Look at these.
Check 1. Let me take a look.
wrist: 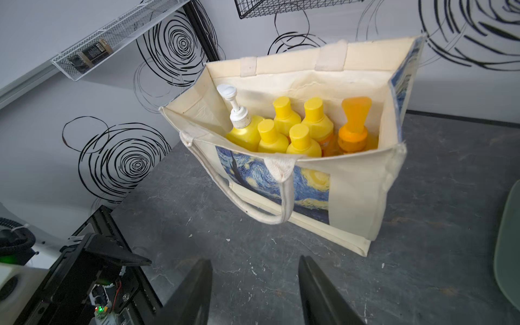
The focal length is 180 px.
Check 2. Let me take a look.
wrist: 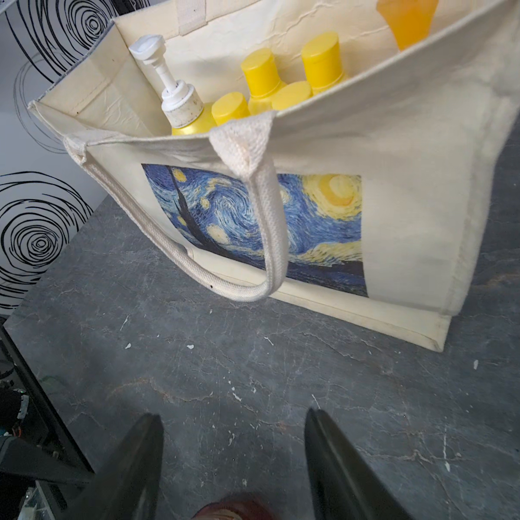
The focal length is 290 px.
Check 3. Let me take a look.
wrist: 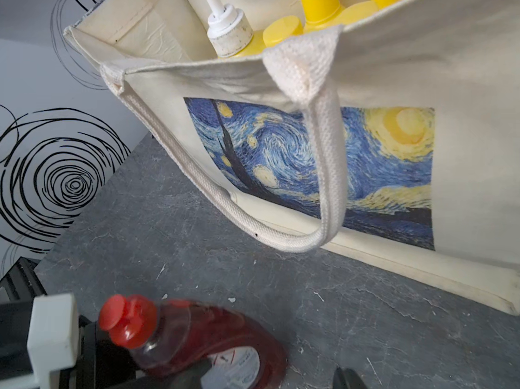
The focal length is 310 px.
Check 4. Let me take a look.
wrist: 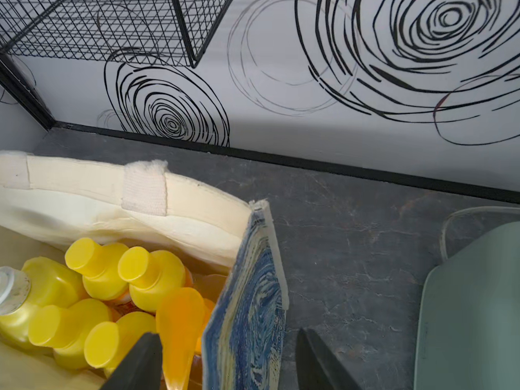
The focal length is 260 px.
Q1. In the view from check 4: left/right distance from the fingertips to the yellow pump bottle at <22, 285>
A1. Left: 18.2 centimetres.

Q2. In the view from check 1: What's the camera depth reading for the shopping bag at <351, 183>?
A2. About 21.3 centimetres.

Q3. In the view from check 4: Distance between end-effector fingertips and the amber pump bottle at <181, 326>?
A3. About 7.6 centimetres.

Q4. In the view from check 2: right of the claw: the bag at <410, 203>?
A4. Yes.

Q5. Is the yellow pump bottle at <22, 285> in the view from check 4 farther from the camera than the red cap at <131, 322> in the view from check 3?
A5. Yes.

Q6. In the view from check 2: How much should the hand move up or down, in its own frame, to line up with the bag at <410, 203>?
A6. Up: 4.0 centimetres.

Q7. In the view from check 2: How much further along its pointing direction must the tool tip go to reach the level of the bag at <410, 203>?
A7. About 10.2 centimetres.

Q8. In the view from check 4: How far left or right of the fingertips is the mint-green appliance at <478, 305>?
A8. Right: 22.6 centimetres.

